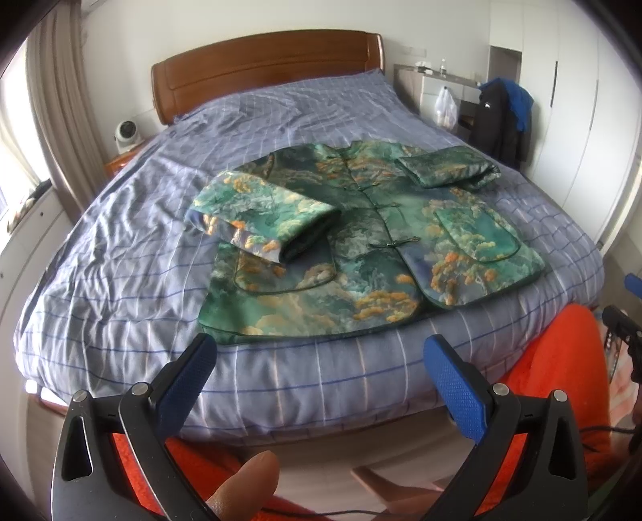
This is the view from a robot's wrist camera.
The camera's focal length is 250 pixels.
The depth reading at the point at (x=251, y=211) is 41.7 cm.
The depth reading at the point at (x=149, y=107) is 143.4 cm.
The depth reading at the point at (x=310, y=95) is 141.4 cm.
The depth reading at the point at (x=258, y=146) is 82.3 cm.
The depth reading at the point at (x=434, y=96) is 151.4 cm.
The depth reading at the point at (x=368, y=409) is 26.5 cm.
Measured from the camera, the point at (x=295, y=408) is 25.2 cm away.
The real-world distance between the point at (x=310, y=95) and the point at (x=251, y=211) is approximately 147.1 cm.
